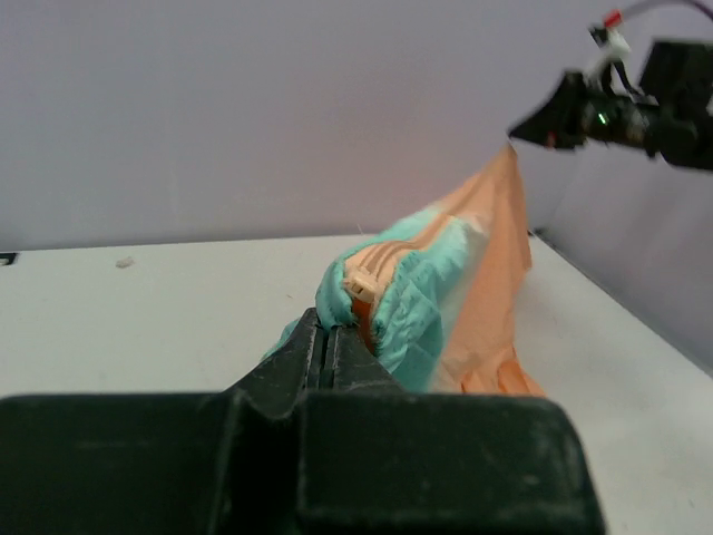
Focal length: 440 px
- Estimate depth: point column 165, row 101.
- 24 inches.
- Going by depth from the camera, is point column 345, row 193 the nearer one relative to point column 291, row 118?
- Nope.
- dist point column 205, row 434 to point column 207, row 36?
- 26 inches.
- which one is more distant point column 207, row 36 or point column 205, row 434
- Point column 207, row 36.
- In this picture, how far from the camera is point column 134, row 178?
- 26 inches.
- How far off is point column 645, row 200 from whoever took this picture?
- 32 inches.
- Estimate how far point column 165, row 101 lies from point column 345, row 193 in the physical scene.
- 13 inches.
